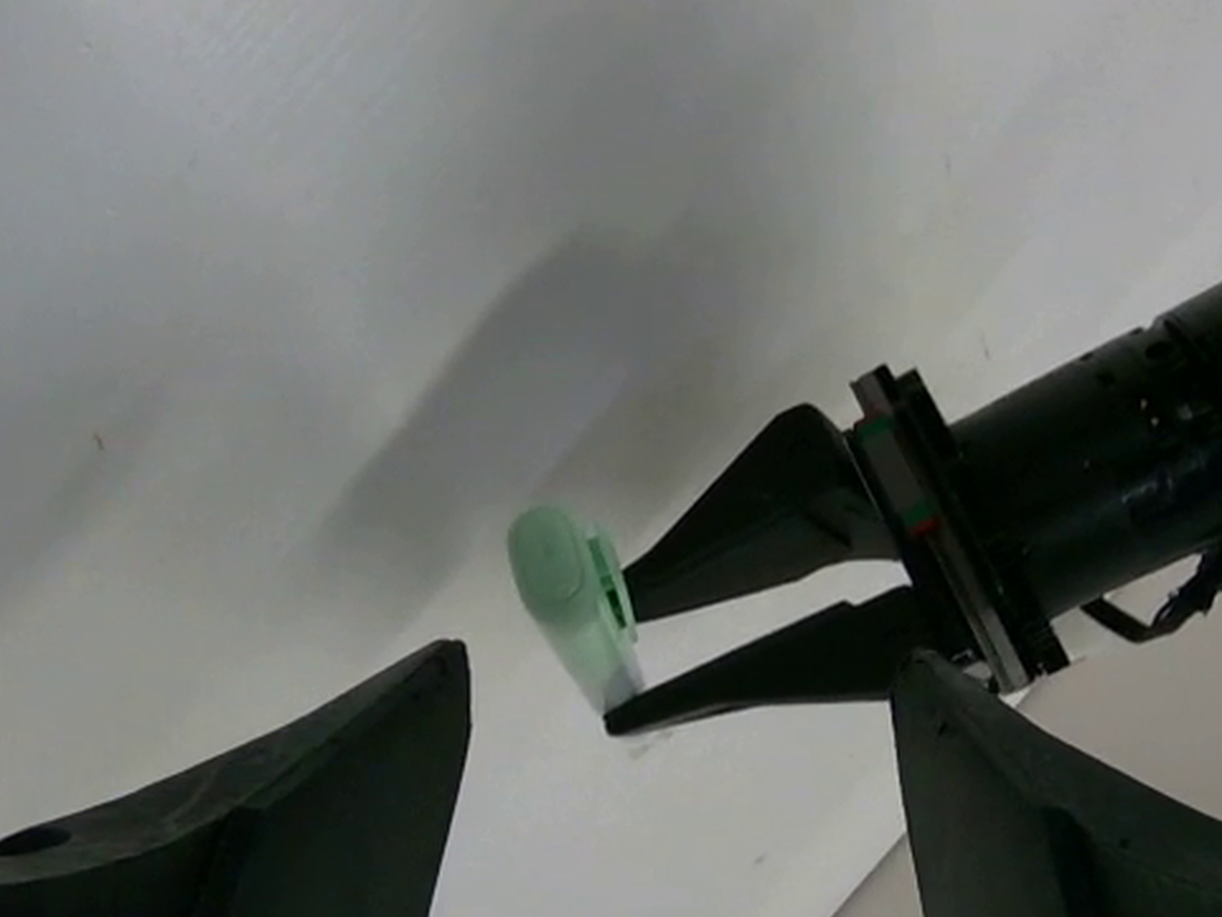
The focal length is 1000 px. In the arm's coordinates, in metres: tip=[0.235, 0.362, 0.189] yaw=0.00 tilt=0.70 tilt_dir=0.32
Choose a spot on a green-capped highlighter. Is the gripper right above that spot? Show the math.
Green-capped highlighter: at (567, 565)
Where the gripper would land: (277, 278)
Offset right in the image: about 0.005 m
Offset up in the image: about -0.011 m
Image right, in the arm's axes = (cos(yaw), sin(yaw)) = (cos(0.00), sin(0.00)) = (1.000, 0.000)
Image up, in the arm's axes = (-sin(yaw), cos(yaw)) = (0.000, 1.000)
Move = offset right * image right + offset up * image up = 0.005 * (1.000, 0.000) + (-0.011) * (0.000, 1.000) = (0.005, -0.011) m
Goal = tip + move = (0.235, 0.362) + (0.005, -0.011) = (0.240, 0.351) m
Length of the move = sqrt(0.005^2 + (-0.011)^2) = 0.012 m
Lined up (within 0.02 m)? 0.012 < 0.02, so yes
